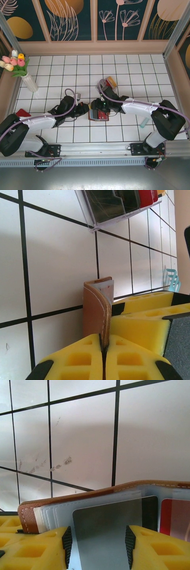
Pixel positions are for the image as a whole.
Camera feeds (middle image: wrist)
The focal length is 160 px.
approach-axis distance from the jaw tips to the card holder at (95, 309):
1.1 inches.
